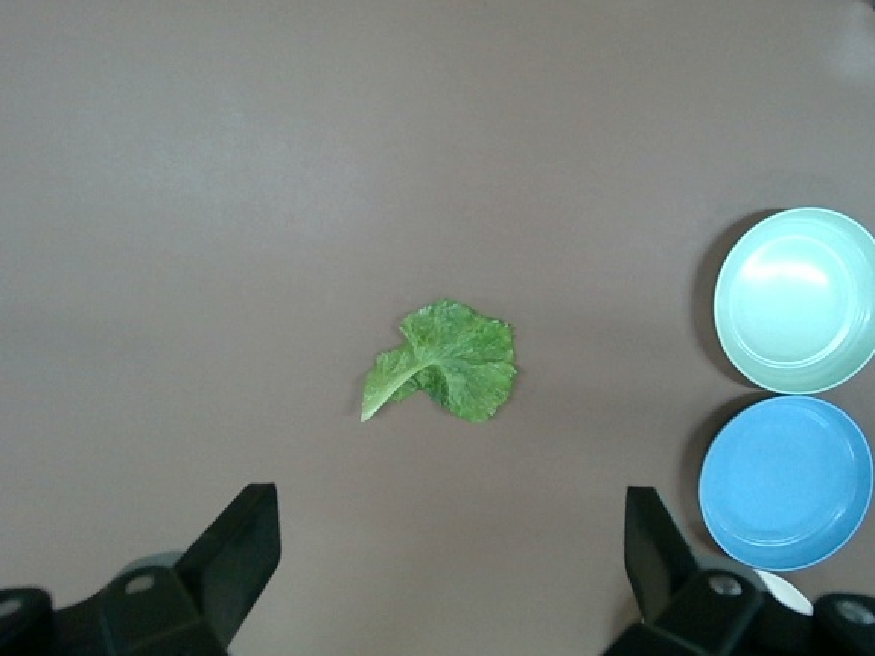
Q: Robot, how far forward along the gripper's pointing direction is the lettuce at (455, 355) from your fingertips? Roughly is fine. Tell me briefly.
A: 44 centimetres forward.
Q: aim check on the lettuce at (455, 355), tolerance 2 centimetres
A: no
